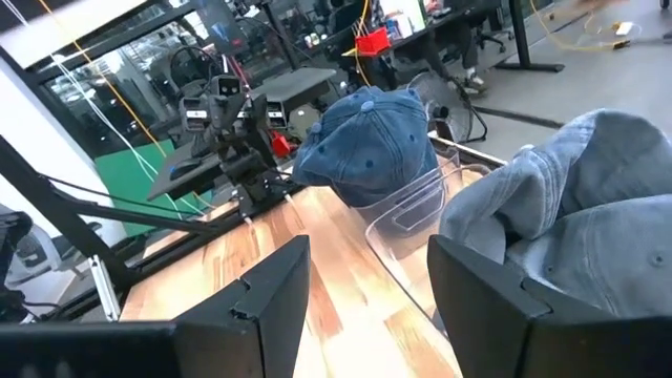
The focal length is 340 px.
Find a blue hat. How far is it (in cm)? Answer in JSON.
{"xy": [364, 153], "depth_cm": 43.0}
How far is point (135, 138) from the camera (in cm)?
352.7
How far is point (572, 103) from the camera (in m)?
2.37
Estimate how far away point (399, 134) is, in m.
0.43
